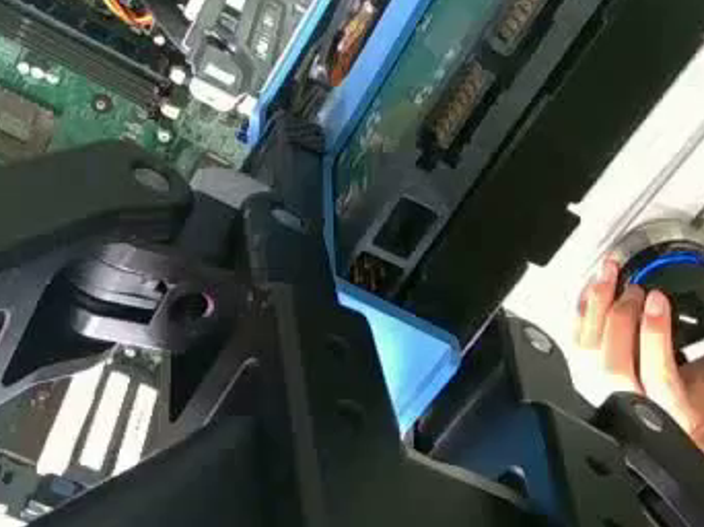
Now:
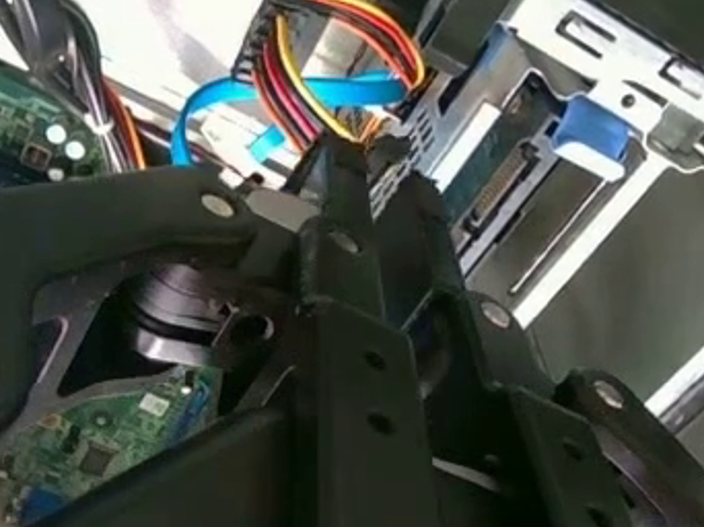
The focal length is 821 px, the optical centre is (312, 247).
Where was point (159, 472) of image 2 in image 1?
on the gripper
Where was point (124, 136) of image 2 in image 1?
out of view
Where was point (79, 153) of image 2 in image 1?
out of view
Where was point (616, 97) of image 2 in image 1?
out of view
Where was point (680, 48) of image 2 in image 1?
out of view
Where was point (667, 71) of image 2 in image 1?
out of view
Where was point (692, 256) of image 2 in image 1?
out of view
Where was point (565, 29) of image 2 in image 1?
out of view
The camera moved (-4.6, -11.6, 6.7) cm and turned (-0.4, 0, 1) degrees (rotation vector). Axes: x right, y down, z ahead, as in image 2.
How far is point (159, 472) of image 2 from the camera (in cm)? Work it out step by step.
Match in image 1: it moves with the camera, so can't triangulate
Estimated depth ≈ 7.3 cm
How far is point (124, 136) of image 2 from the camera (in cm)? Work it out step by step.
Match in image 1: out of view, so can't triangulate
Estimated depth ≈ 27.9 cm
